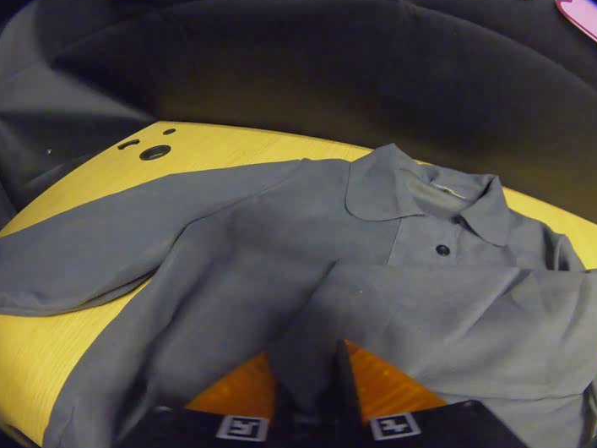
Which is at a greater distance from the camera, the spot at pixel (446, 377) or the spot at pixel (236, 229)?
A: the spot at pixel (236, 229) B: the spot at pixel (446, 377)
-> A
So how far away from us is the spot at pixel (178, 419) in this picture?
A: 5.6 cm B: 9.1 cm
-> A
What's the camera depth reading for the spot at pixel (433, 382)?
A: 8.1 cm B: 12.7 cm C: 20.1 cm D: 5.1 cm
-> B
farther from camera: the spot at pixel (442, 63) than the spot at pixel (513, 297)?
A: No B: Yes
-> B
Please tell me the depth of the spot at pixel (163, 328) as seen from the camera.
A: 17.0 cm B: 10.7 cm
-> A
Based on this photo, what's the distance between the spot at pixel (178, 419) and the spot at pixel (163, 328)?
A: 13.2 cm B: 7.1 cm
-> A
